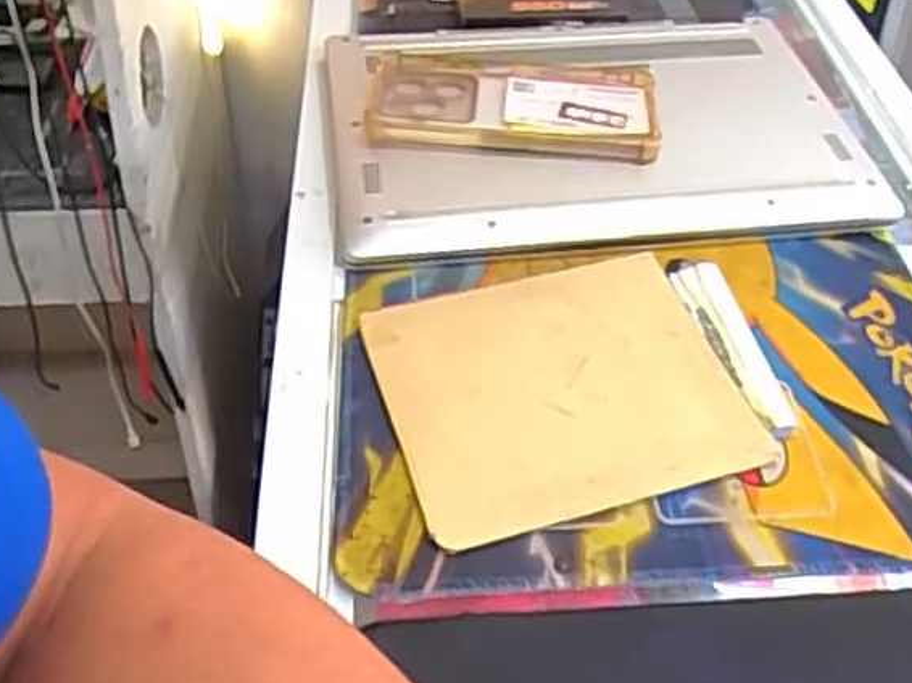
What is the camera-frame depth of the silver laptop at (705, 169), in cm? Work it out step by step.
Edge pixels: (332, 183), (862, 144)
Actual size parallel to the image plane ≈ 32.0 cm
Size in the image = √((862 - 332)² + (183 - 144)²) = 531 px
Focal length ≈ 1010 px
Depth = focal length × actual size / size in the image = 1010 × 32.0 / 531 = 60.9 cm
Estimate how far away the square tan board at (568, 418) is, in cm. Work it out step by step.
Edge pixels: (393, 434), (711, 346)
Actual size parallel to the image plane ≈ 15.1 cm
Size in the image = √((711 - 393)² + (434 - 346)²) = 330 px
Depth = focal length × actual size / size in the image = 1010 × 15.1 / 330 = 46.2 cm
